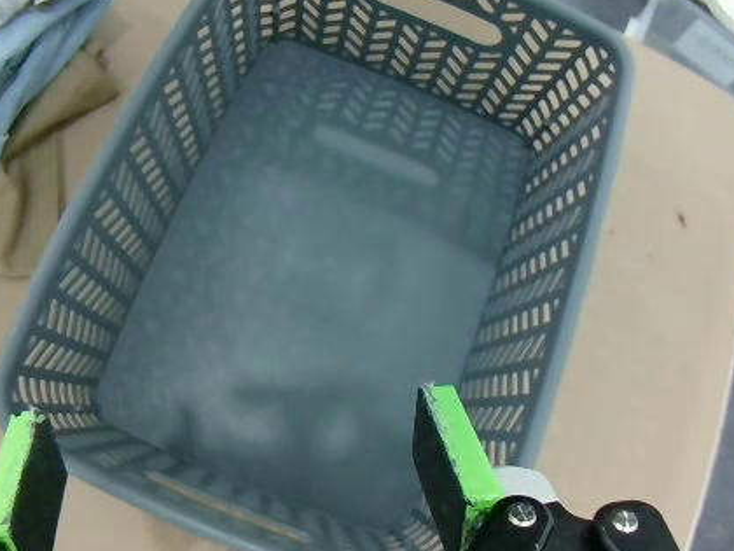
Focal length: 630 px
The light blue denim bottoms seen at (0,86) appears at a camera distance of 31.9 cm.
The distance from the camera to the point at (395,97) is 42.9 cm.
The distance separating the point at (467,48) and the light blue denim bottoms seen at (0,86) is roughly 28.9 cm.
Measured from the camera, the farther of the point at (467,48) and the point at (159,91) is the point at (467,48).
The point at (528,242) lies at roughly 37.1 cm from the camera.
